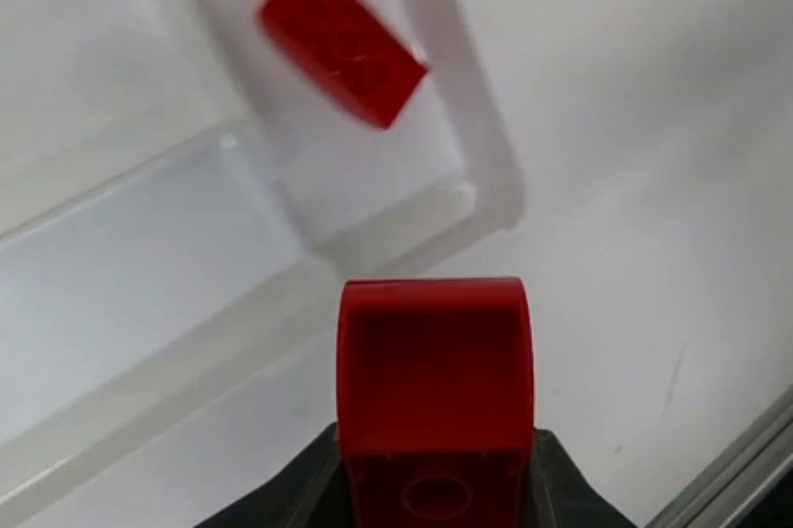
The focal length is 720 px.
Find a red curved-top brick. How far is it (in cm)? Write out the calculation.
Pixel: (430, 404)
Edges: (339, 421), (532, 418)
Apparent size = sqrt((532 - 339)**2 + (421 - 418)**2) = 193 px
True size ~ 3.4 cm
Depth = focal length * true size / apparent size = 720 * 3.4 / 193 = 12.7 cm
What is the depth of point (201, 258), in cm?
27.9
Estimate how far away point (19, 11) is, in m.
0.236
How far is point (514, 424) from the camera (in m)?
0.126
